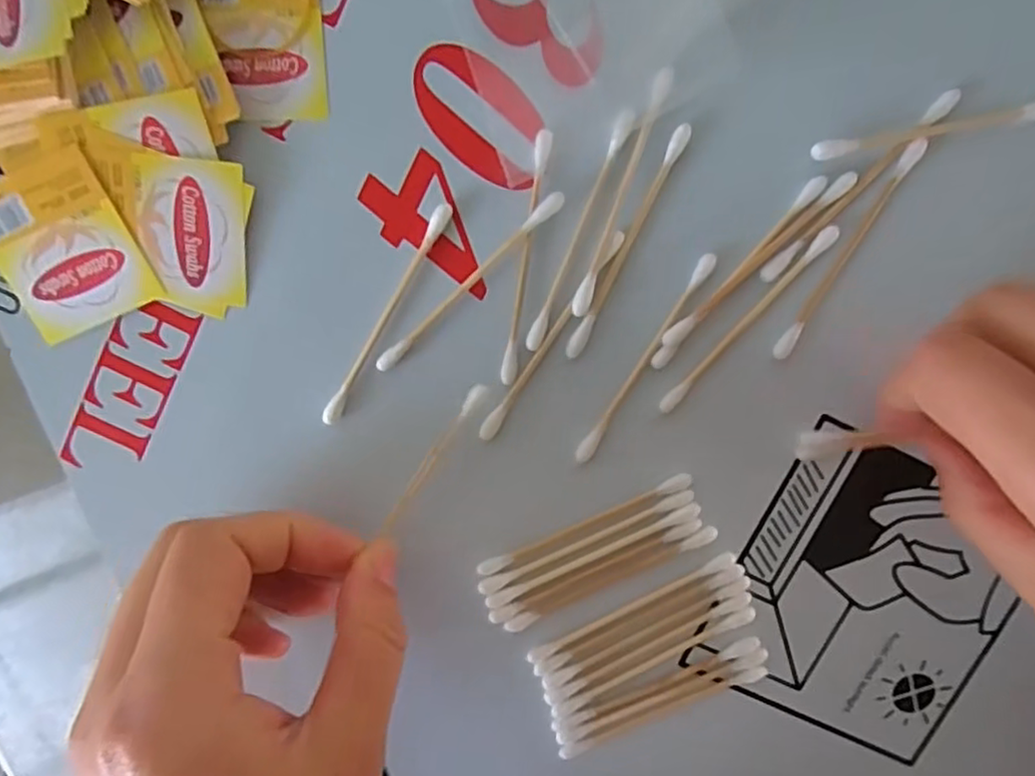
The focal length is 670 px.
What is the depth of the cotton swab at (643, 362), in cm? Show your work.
Edge pixels: (713, 254), (577, 463)
Physical span ≈ 7.4 cm
Span in the image = √((713 − 577)² + (463 − 254)²) = 249 px
Depth = focal length × physical span / span in the image = 670 × 7.4 / 249 = 19.9 cm
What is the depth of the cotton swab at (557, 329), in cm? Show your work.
Edge pixels: (625, 233), (482, 439)
Physical span ≈ 7.3 cm
Span in the image = √((625 − 482)² + (439 − 233)²) = 251 px
Depth = focal length × physical span / span in the image = 670 × 7.3 / 251 = 19.5 cm
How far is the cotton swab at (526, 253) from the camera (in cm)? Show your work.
Edge pixels: (546, 127), (505, 385)
Physical span ≈ 7.5 cm
Span in the image = √((546 − 505)² + (385 − 127)²) = 261 px
Depth = focal length × physical span / span in the image = 670 × 7.5 / 261 = 19.3 cm
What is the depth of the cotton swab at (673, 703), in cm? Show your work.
Edge pixels: (558, 752), (765, 666)
Physical span ≈ 7.2 cm
Span in the image = √((765 − 558)² + (752 − 666)²) = 224 px
Depth = focal length × physical span / span in the image = 670 × 7.2 / 224 = 21.5 cm
